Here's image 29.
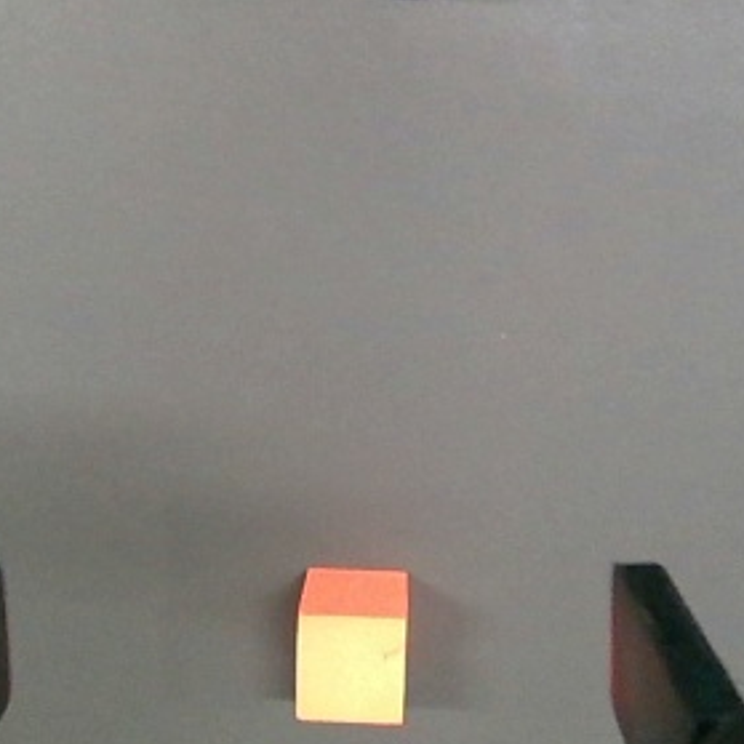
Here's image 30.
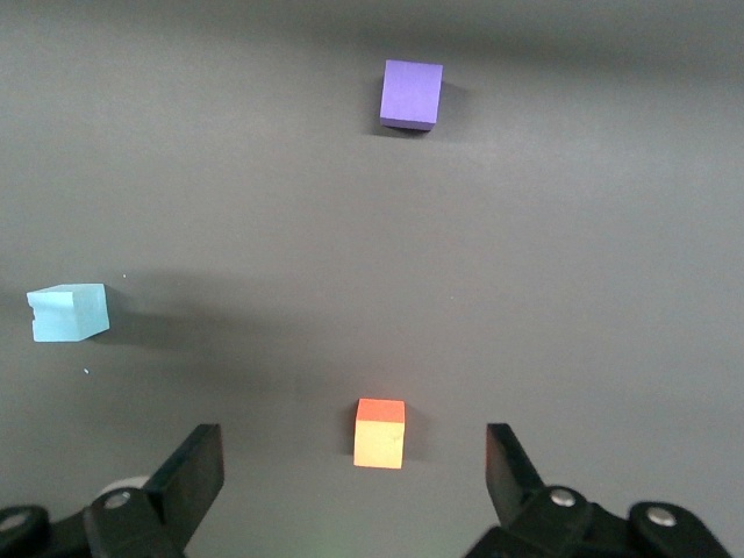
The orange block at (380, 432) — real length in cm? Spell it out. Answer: Nine centimetres.
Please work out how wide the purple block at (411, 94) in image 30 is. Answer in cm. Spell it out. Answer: Six centimetres.
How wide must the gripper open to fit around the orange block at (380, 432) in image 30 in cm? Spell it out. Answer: Six centimetres.
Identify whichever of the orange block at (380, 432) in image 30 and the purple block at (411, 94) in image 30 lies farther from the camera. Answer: The orange block.
